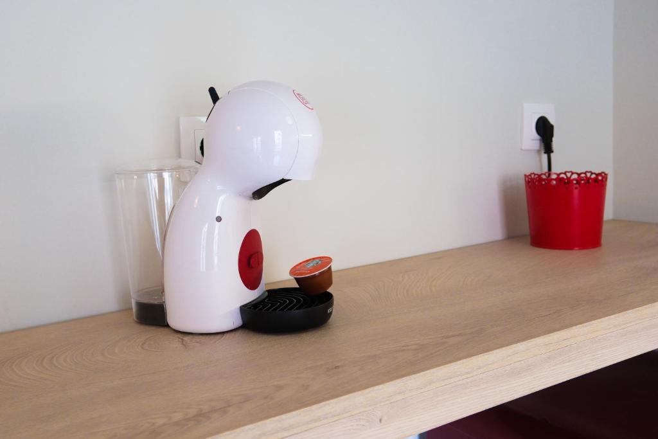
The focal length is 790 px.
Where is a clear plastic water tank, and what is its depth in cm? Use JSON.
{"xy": [148, 227], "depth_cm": 99.0}
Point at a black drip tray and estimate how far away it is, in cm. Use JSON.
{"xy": [286, 310], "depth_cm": 88.5}
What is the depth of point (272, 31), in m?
1.090
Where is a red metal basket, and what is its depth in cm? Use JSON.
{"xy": [566, 209], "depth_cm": 121.5}
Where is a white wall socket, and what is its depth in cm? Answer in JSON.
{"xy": [531, 121], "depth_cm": 136.2}
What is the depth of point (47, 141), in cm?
96.1
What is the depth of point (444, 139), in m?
1.263
